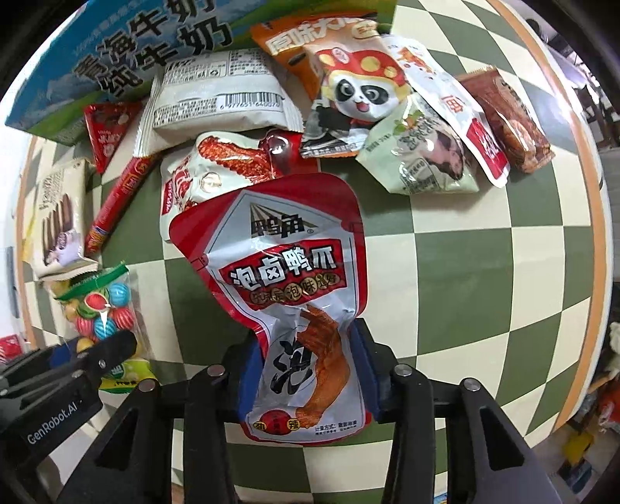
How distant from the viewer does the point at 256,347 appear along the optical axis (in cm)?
9.5

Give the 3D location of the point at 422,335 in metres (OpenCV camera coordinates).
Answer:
(0.068, 0.044, 0.126)

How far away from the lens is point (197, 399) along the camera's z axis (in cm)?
6.3

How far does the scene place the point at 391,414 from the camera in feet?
0.20

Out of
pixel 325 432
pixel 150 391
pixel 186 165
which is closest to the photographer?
pixel 150 391

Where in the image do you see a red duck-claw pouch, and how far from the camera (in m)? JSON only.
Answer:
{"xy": [279, 252], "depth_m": 0.094}

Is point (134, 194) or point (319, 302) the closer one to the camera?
point (319, 302)

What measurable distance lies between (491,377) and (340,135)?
0.20 metres

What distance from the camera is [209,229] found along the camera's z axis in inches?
3.35

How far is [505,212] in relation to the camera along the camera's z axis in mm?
118

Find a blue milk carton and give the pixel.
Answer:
(116, 57)

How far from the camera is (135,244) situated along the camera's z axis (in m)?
0.14

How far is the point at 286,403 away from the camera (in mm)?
100

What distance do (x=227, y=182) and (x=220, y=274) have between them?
0.186 ft

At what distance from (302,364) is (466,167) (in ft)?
0.46

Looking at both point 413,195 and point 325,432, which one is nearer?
point 325,432

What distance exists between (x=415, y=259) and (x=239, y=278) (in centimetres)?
9.4

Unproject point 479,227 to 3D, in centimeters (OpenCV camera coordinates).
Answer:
(10.8, -2.2, 12.1)

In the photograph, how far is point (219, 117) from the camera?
0.362 feet
